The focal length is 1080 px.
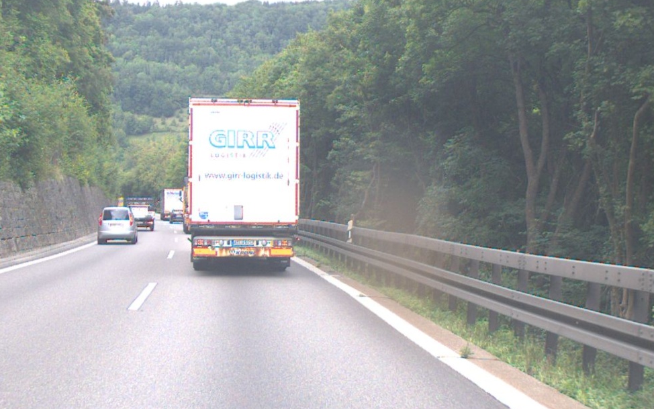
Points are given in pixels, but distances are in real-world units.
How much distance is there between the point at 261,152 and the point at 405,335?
10668 mm

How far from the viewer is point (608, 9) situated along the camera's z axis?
876 inches

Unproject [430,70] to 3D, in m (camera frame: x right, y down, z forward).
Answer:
(3.16, -3.92, 33.50)

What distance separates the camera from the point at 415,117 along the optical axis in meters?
46.0

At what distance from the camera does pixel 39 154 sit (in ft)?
140

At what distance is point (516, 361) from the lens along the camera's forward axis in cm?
1225

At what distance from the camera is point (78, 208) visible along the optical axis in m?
57.6

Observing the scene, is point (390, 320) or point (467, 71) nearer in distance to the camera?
point (390, 320)

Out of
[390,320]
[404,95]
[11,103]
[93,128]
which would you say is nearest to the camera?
[390,320]

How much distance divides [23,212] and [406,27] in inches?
576

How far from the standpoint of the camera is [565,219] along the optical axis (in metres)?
28.2

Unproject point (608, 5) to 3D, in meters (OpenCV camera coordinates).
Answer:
(5.66, -3.83, 22.19)

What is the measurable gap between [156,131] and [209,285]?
3874mm

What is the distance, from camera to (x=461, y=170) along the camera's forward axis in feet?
126

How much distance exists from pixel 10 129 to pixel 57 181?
13.2 metres

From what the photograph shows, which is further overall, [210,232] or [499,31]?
[499,31]

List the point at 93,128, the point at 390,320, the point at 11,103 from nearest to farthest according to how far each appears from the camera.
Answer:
the point at 390,320 → the point at 11,103 → the point at 93,128

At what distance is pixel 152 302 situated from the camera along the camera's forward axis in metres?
18.0

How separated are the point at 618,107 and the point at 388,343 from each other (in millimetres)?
13031

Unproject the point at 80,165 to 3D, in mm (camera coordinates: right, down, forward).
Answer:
(-14464, -2195, 63031)

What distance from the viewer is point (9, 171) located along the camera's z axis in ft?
118

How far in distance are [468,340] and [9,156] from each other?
25758mm

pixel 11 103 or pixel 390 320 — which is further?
pixel 11 103
